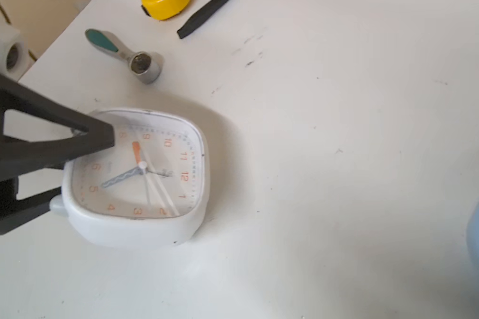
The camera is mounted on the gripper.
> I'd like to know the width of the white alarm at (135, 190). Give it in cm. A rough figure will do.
9
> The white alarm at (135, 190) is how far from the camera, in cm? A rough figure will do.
22
